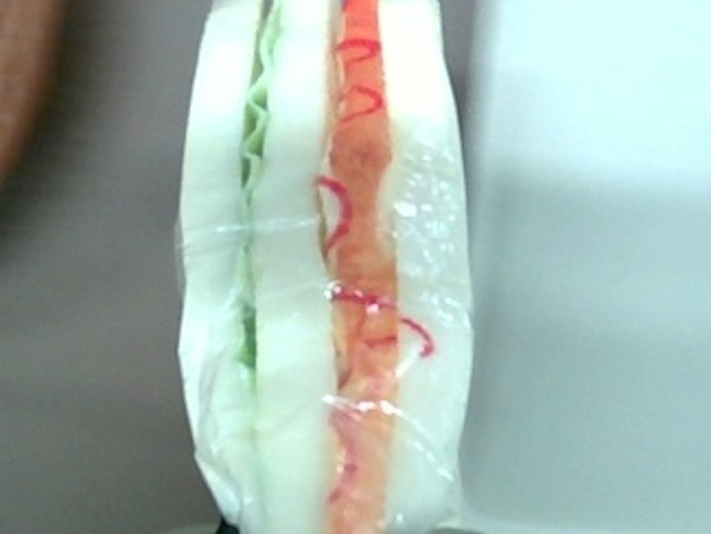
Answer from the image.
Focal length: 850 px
depth from camera for the point at [97, 314]
[cm] A rough figure will do. Format: JSON
=> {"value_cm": 35}
Give me the range from the camera to the point at [95, 486]. [cm] A rough figure will do. Format: JSON
=> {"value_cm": 38}
Depth estimate for the point at [604, 114], please. [cm] A rough figure will do. Format: JSON
=> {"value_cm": 31}
I'd like the distance from the camera to the point at [313, 436]. [cm] A rough figure will do. Format: JSON
=> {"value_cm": 13}
Given the point at [381, 3] and the point at [333, 460], return the one farther from the camera. Format: JSON
=> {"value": "point at [381, 3]"}
